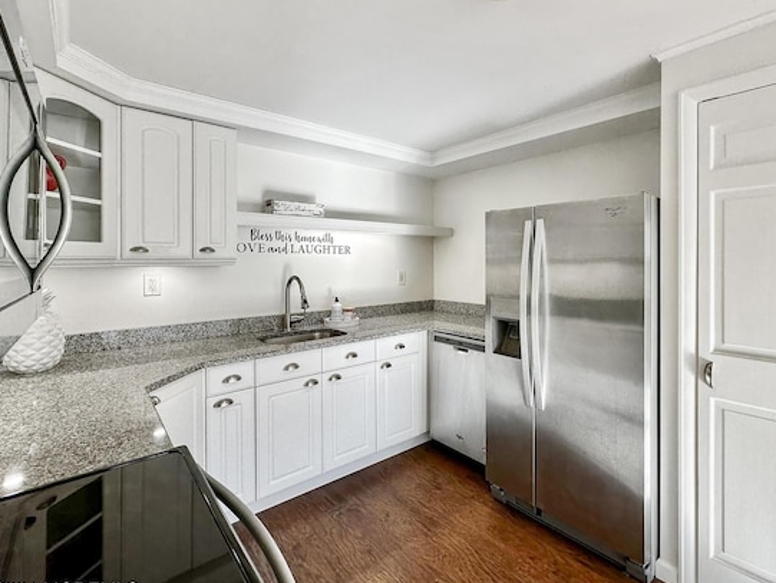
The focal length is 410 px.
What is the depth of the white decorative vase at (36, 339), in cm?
175.4
